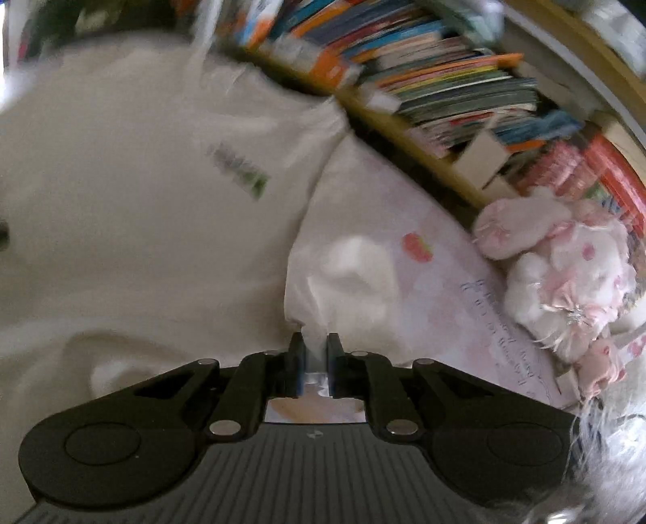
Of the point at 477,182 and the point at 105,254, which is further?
the point at 477,182

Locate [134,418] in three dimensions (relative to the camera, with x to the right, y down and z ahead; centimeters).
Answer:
(-4.0, 3.4, 5.2)

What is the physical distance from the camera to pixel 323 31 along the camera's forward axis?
1.297 feet

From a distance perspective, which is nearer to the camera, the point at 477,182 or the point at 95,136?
the point at 95,136

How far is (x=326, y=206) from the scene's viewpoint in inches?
10.37

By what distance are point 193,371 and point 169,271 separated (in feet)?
0.393

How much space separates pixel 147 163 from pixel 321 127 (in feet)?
0.681

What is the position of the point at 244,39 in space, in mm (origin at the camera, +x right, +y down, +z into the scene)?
(-121, -402, 411)

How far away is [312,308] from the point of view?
160 millimetres

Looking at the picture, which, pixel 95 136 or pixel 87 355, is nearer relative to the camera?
pixel 87 355

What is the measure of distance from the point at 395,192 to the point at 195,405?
321 mm

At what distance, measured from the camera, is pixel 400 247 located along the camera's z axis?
0.281 metres

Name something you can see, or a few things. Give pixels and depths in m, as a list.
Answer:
- pink plush toy (561, 274): 0.239 m

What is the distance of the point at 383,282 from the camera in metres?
0.205

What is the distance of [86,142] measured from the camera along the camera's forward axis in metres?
0.212

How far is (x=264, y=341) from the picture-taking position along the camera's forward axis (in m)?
0.177

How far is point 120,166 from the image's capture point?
21.3 cm

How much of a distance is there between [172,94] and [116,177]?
0.567ft
